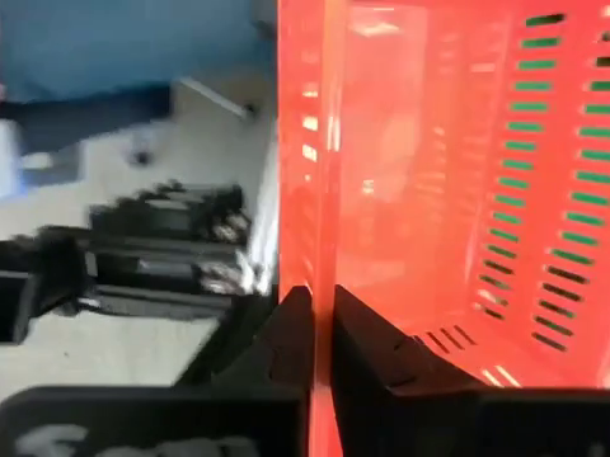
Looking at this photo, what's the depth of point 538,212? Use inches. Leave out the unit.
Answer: 7.6
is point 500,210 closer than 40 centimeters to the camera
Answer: yes
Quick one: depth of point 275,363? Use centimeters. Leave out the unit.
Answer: 6.3
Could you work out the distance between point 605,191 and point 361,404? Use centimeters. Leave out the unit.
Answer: 15.4
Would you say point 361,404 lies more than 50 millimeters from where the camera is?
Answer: yes
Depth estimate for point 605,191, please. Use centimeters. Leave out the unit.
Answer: 17.0
